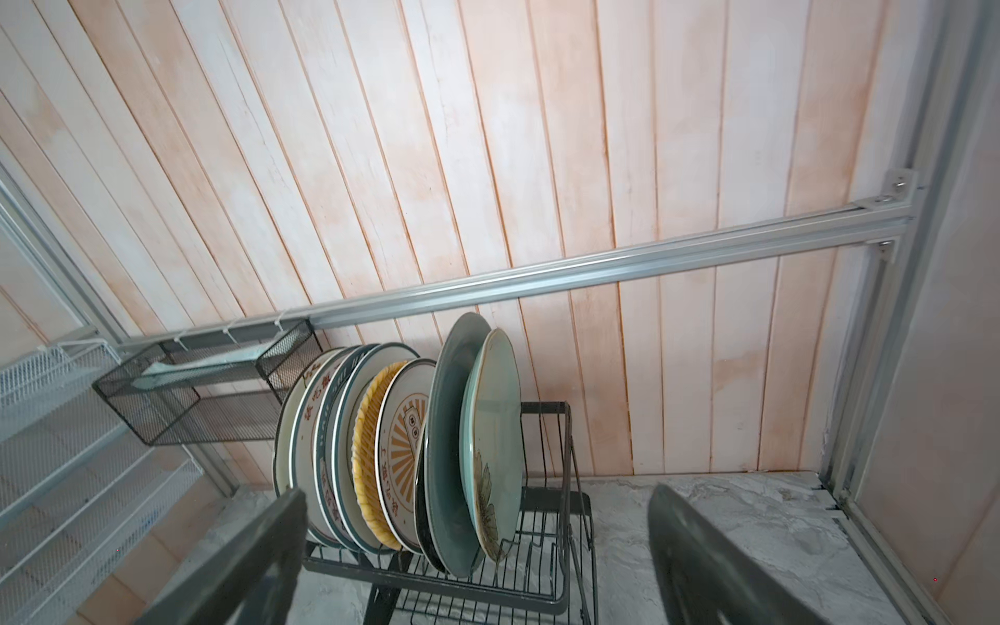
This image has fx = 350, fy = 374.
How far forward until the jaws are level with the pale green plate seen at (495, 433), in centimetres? 19.4 centimetres
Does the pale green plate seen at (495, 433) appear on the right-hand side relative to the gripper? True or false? true
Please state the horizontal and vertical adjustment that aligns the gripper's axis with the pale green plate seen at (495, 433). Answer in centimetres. right by 2.3 centimetres, down by 17.2 centimetres
